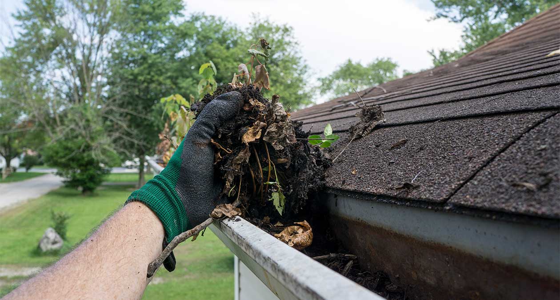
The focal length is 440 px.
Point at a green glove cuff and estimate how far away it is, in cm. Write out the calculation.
Pixel: (165, 198)
Edge pixels: (168, 242), (181, 143)
Size in pixels = √((181 − 168)² + (242 − 143)²) = 100 px
Real size ≈ 9.6 cm
Depth = focal length × real size / size in pixels = 440 × 9.6 / 100 = 42.2 cm
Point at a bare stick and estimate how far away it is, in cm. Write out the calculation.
Pixel: (180, 240)
Edge pixels: (146, 276), (239, 191)
Size in pixels = √((239 − 146)² + (276 − 191)²) = 126 px
Real size ≈ 11.6 cm
Depth = focal length × real size / size in pixels = 440 × 11.6 / 126 = 40.5 cm
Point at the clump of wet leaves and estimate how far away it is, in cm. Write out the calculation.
Pixel: (266, 157)
Edge pixels: (226, 84), (296, 215)
Size in pixels = √((296 − 226)² + (215 − 84)²) = 149 px
Real size ≈ 14.8 cm
Depth = focal length × real size / size in pixels = 440 × 14.8 / 149 = 43.7 cm
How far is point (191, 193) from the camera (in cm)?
43.1
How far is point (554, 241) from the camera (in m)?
0.24
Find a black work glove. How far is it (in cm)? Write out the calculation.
Pixel: (190, 174)
Edge pixels: (163, 263), (230, 92)
Size in pixels = √((230 − 163)² + (263 − 92)²) = 184 px
Real size ≈ 18.2 cm
Depth = focal length × real size / size in pixels = 440 × 18.2 / 184 = 43.5 cm
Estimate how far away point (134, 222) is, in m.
0.40
